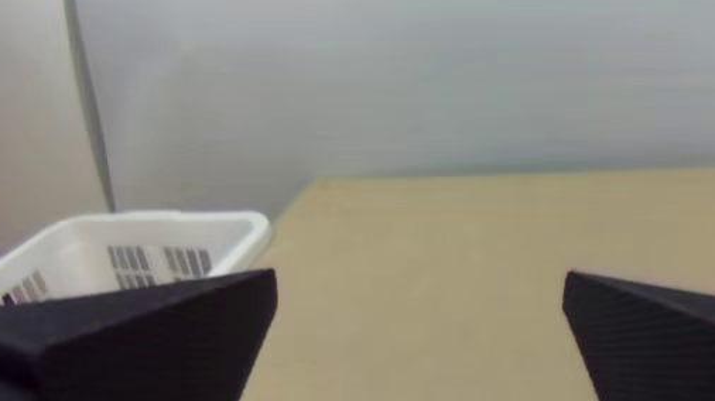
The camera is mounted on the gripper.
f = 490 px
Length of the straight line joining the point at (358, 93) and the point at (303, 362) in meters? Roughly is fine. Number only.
0.36
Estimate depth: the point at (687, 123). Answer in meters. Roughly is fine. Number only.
0.48
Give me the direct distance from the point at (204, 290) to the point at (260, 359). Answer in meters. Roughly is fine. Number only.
0.25
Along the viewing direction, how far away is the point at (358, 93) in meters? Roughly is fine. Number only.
0.57
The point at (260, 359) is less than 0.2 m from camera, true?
no
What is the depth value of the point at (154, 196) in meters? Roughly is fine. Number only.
0.72
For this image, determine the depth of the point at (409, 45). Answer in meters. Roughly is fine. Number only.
0.54
